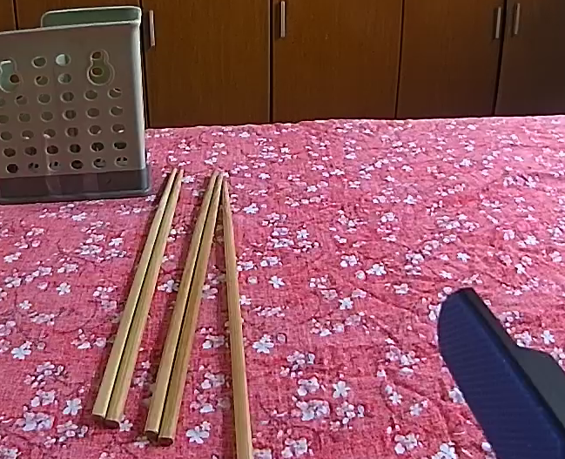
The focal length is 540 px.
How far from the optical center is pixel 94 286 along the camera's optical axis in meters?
0.308

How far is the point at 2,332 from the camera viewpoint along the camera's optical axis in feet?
0.874

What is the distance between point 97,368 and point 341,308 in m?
0.138

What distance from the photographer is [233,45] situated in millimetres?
1448

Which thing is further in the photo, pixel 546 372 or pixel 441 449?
pixel 441 449

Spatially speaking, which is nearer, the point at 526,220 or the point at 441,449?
the point at 441,449

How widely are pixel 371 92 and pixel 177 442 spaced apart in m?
1.502

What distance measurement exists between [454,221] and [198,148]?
238 millimetres

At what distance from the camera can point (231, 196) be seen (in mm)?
414

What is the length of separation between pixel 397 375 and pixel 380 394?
0.57 inches

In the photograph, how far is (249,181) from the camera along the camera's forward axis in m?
0.435

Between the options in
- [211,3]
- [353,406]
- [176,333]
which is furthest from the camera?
[211,3]

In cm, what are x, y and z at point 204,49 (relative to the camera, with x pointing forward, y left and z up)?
(143.9, 21.6, 50.4)

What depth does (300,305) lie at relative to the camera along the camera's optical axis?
1.014ft

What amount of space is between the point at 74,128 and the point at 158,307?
158mm

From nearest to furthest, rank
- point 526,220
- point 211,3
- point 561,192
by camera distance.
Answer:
point 526,220 < point 561,192 < point 211,3

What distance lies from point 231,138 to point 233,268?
21.2 cm

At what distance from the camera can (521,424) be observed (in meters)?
0.080

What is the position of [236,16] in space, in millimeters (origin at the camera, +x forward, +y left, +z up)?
(1404, 121, 588)

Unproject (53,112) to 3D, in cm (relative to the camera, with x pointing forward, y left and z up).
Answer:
(35.6, 16.4, 8.1)

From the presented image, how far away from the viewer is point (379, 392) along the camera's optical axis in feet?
0.827

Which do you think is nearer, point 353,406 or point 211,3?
point 353,406

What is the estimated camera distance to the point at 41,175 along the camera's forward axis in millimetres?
383
